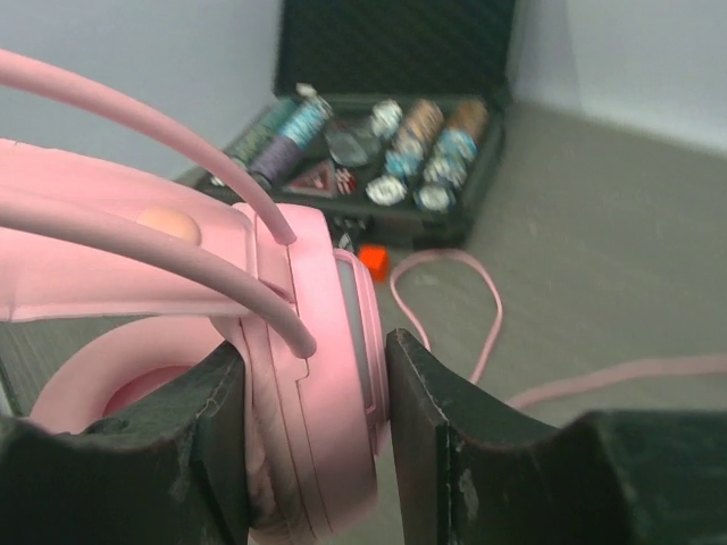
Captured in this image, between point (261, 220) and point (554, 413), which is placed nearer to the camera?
point (261, 220)

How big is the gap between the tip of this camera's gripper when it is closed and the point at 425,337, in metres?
0.299

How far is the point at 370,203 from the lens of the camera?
505 mm

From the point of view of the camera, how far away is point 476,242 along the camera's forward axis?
51.2 cm

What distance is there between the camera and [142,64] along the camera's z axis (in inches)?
26.94

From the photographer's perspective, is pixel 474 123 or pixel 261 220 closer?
pixel 261 220

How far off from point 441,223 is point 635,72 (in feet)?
1.076

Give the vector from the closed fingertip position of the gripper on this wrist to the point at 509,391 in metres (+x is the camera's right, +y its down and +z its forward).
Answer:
(0.126, 0.074, 0.243)

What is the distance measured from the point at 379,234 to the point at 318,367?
40.5 centimetres

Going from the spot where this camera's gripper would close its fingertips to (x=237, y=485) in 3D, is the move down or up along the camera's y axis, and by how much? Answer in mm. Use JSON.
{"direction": "down", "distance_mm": 21}

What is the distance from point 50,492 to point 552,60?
2.407 ft

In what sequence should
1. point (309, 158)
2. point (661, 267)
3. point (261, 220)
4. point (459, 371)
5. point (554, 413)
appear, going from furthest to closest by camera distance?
point (309, 158), point (661, 267), point (459, 371), point (554, 413), point (261, 220)

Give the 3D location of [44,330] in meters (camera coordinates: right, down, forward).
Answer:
(-0.362, 0.066, 0.535)

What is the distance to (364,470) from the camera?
0.116m

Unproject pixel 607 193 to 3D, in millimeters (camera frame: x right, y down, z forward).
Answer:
(256, -83, 529)

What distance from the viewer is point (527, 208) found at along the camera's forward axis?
0.535 m

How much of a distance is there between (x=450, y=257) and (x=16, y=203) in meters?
0.454

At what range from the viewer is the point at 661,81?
57.2cm

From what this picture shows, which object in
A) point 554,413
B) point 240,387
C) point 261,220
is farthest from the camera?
point 554,413

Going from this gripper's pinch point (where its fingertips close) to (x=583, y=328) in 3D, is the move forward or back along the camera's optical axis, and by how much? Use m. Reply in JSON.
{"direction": "forward", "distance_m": 0.272}

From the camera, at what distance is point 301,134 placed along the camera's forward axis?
2.001 feet

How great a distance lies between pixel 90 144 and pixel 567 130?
0.646 meters

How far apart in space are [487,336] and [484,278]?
0.068 meters

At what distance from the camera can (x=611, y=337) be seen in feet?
1.347

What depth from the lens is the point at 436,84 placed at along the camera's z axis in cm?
62.9

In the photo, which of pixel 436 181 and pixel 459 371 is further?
pixel 436 181

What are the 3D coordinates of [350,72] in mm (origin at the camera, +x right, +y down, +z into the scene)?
(-18, -274, 674)
